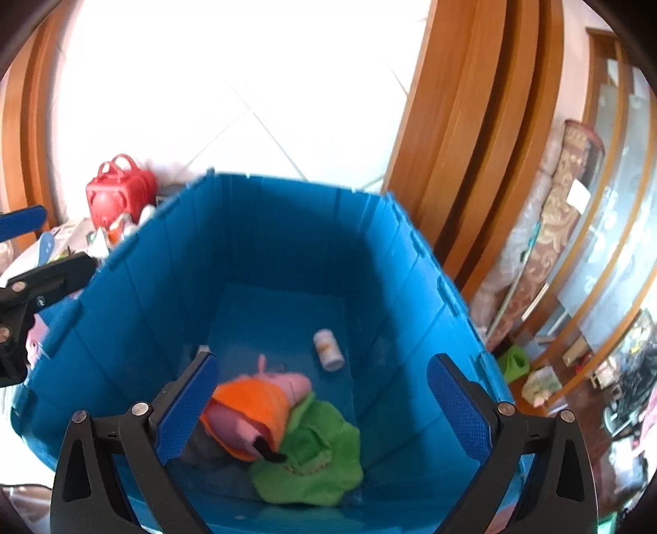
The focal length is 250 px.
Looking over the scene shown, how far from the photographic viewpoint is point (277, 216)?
21.41 inches

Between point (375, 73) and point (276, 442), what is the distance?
2.883 ft

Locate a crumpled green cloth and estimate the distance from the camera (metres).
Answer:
(324,464), 0.327 metres

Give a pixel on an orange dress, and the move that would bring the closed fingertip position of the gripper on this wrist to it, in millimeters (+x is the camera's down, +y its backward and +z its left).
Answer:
[255, 410], offset (130, -154, 89)

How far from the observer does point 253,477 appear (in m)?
0.291

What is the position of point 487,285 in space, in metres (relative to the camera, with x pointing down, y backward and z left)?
(0.022, -0.840, -0.634)

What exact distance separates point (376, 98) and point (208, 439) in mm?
890

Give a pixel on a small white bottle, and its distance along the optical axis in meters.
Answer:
[327,349], 0.501 meters

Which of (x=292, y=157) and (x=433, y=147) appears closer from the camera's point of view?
(x=433, y=147)

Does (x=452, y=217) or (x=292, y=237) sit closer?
(x=292, y=237)

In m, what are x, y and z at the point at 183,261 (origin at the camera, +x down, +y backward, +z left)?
(-0.031, -0.372, 0.232)

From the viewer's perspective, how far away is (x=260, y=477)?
29.2 cm

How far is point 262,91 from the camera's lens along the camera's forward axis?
0.573m

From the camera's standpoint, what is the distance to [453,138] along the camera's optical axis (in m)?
0.539

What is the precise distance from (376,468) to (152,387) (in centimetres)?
34.8

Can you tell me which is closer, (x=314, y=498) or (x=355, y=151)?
(x=314, y=498)

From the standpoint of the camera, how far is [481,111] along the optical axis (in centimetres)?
47.2

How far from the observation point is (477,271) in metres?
0.804

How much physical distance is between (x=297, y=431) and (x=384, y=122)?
803 millimetres

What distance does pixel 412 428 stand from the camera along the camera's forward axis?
10.26 inches
